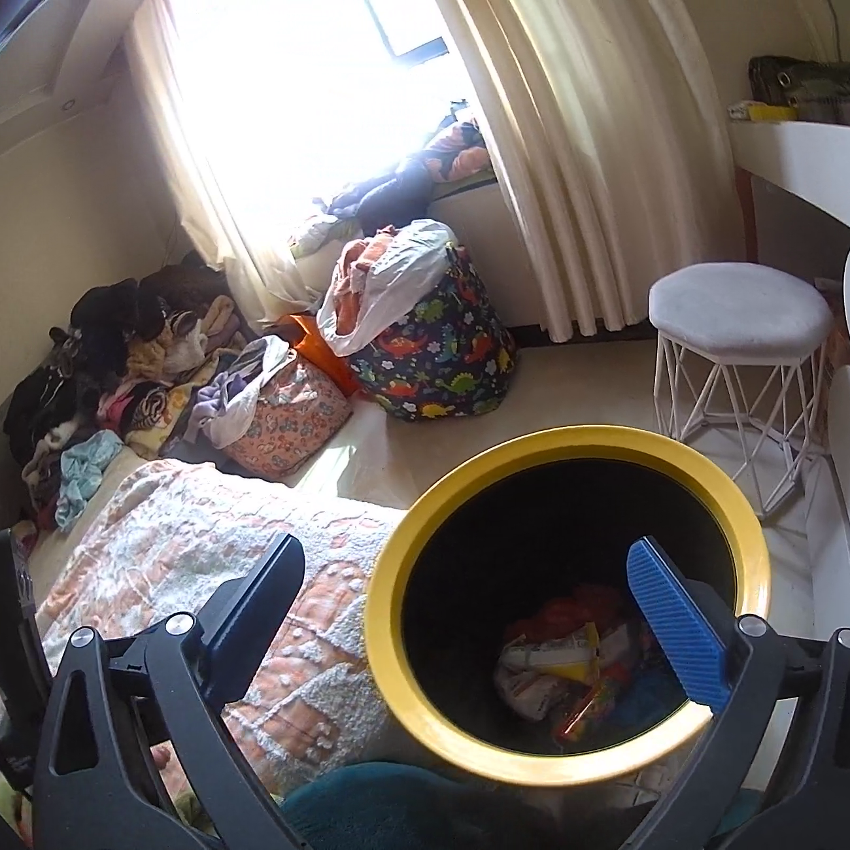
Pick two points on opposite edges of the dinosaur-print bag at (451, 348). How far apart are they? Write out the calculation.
Real size ≈ 47.9 cm
Opposite edges: (392, 415), (491, 305)
Apparent size = √((491 − 392)² + (415 − 305)²) = 148 px
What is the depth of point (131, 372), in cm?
122.9
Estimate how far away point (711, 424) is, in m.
0.884
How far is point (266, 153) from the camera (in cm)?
136.8
